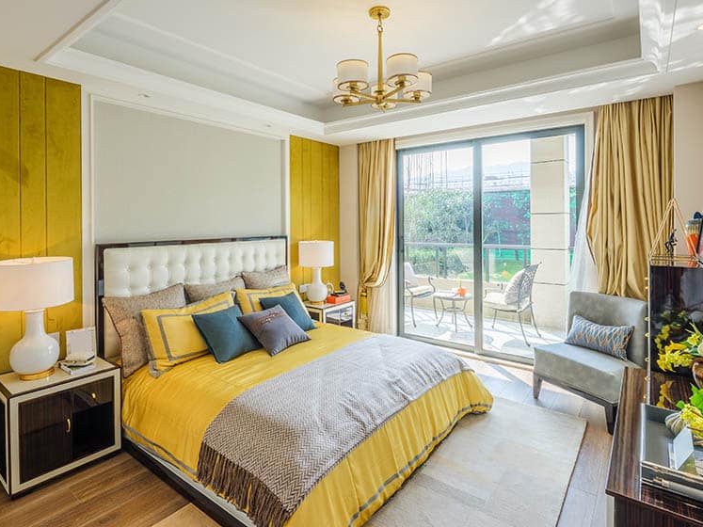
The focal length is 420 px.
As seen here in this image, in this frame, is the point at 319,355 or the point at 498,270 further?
the point at 498,270

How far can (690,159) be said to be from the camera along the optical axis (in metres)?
2.97

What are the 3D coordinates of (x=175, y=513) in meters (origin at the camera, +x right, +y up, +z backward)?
(-0.94, -1.33, -2.22)

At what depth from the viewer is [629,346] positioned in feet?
10.6

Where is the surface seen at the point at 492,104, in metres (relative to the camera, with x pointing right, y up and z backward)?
(1.18, 1.33, -3.51)

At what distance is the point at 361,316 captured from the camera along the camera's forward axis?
17.4ft

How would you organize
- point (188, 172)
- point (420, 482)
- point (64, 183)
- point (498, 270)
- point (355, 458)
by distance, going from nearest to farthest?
point (355, 458), point (420, 482), point (64, 183), point (188, 172), point (498, 270)

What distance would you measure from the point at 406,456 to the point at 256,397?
0.91m

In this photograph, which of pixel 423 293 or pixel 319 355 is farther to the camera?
pixel 423 293

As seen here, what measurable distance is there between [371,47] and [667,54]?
1.89 metres

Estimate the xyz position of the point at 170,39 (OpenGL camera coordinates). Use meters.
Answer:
(-1.29, 1.59, -2.97)

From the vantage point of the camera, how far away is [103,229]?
3.12 m

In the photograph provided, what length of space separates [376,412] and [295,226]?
9.32 ft

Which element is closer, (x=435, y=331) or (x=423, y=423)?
(x=423, y=423)

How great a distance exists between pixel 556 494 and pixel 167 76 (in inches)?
151

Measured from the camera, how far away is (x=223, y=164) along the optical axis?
3.93 metres

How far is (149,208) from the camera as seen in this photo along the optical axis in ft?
11.1

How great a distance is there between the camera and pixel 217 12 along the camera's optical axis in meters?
2.62

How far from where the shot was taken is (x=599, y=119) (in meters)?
3.60

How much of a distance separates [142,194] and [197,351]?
4.50ft

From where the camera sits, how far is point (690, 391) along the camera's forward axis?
210 cm

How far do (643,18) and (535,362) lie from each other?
249 centimetres

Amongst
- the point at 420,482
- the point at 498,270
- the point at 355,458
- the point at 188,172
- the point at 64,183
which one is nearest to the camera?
the point at 355,458
